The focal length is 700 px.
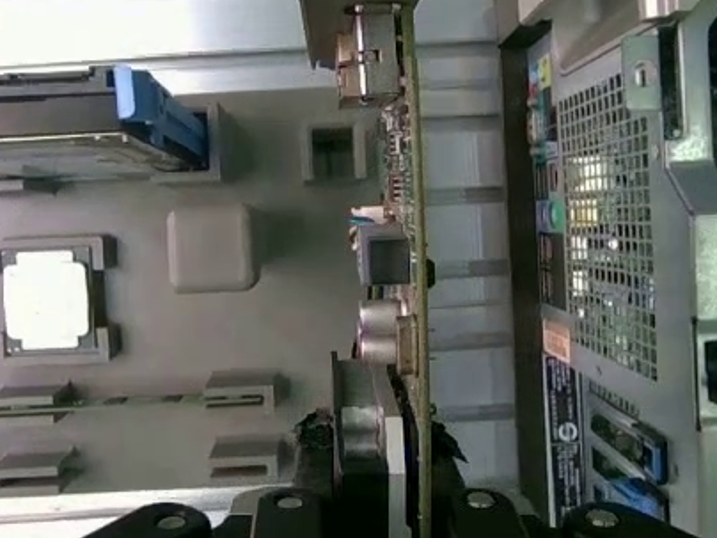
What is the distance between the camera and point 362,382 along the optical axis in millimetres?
132

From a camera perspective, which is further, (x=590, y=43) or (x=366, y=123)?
(x=366, y=123)

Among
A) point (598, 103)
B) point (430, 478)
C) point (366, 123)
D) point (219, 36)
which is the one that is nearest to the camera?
point (430, 478)

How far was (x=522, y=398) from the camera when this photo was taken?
0.376 metres

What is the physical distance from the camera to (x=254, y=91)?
369mm

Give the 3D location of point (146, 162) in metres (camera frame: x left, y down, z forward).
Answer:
(0.089, -0.045, 0.289)

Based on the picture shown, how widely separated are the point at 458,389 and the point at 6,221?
10.21 inches

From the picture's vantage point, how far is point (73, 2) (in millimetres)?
365

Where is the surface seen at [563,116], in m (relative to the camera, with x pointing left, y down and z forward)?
(-0.094, -0.070, 0.319)

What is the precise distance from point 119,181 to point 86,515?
18.4 cm

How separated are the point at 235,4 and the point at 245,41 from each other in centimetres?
2.1

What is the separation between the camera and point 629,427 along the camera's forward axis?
0.275 meters

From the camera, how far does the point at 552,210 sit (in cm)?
34.2

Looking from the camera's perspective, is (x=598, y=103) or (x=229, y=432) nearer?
(x=598, y=103)

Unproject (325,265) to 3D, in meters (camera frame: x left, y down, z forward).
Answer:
(0.018, -0.002, 0.375)

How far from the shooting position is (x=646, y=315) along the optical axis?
9.91 inches

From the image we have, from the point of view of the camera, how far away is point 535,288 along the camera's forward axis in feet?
1.215

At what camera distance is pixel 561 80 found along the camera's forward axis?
0.319m

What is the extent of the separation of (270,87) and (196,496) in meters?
0.225

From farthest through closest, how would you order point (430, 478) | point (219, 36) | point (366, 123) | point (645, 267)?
point (219, 36), point (366, 123), point (645, 267), point (430, 478)

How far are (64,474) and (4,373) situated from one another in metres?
0.062

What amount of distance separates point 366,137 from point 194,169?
84 millimetres

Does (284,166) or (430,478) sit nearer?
(430,478)
